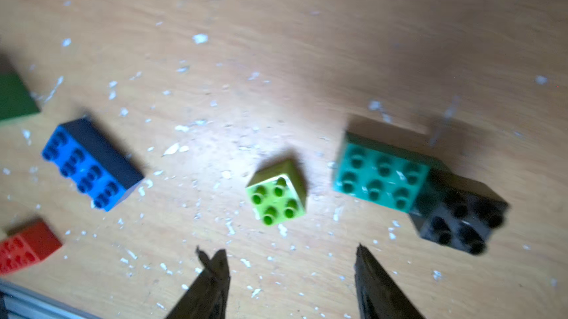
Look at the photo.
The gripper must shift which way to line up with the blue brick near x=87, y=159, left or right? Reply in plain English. Easy: left.
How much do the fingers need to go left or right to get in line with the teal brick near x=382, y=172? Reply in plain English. 0.05 m right, approximately.
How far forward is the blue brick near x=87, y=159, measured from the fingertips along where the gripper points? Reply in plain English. 0.07 m from the fingertips.
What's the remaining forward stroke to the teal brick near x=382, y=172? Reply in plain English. About 0.04 m along the axis.
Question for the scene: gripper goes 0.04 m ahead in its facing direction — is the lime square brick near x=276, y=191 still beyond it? yes
